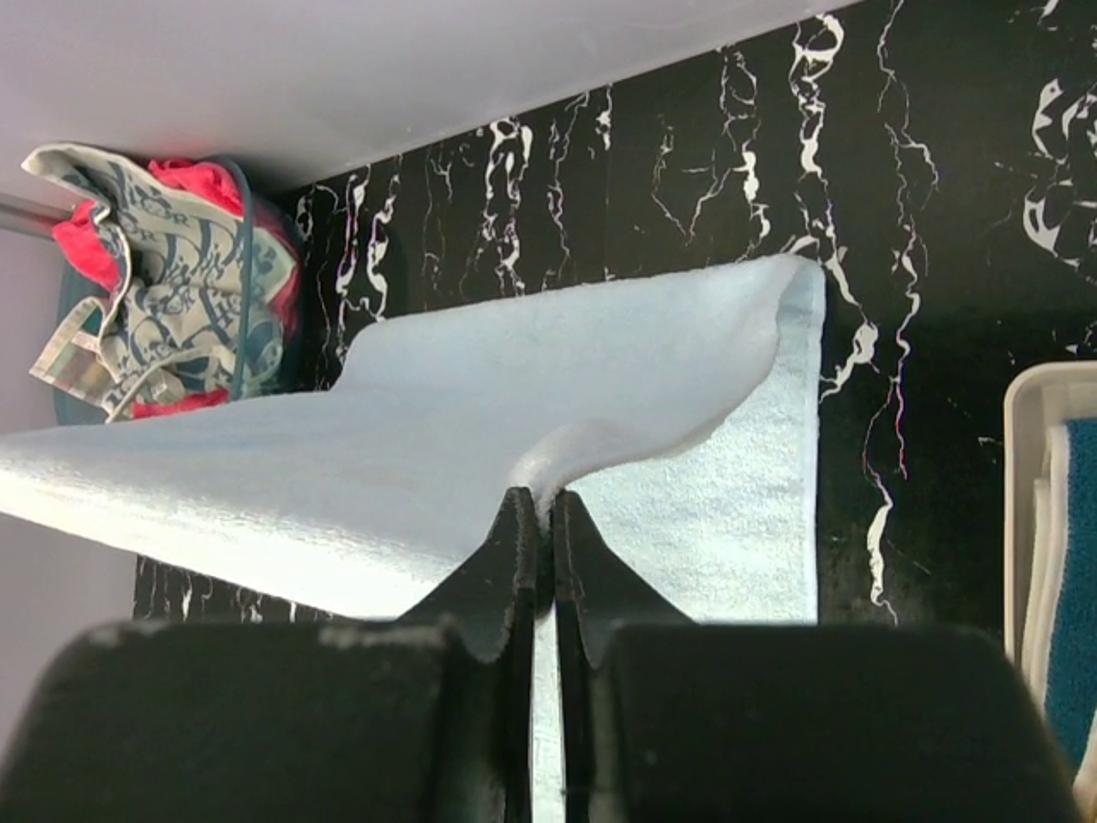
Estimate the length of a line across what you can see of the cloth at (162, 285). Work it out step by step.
Actual size ≈ 18.8 cm
Edges: (159, 182), (166, 403)
Size in the image = sqrt((166 - 159)^2 + (403 - 182)^2) = 221 px
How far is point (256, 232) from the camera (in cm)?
57.4
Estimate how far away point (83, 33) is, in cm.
39.7
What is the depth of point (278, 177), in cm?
60.3
